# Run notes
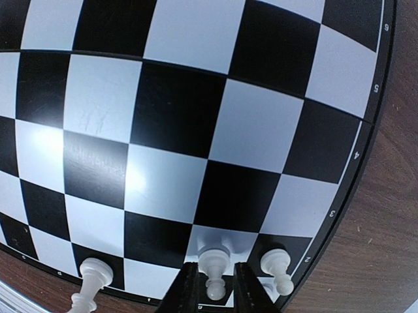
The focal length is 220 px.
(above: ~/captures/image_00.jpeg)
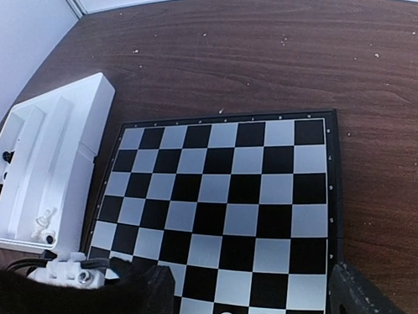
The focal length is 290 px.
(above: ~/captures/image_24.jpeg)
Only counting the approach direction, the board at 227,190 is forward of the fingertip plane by 17cm.
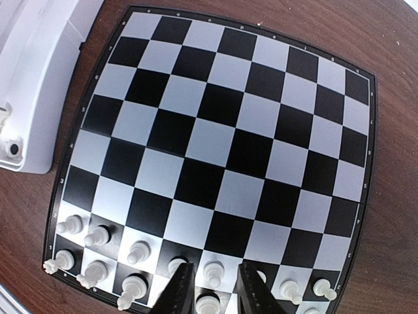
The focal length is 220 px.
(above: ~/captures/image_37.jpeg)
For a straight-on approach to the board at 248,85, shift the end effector 3cm to the right and 7cm up.
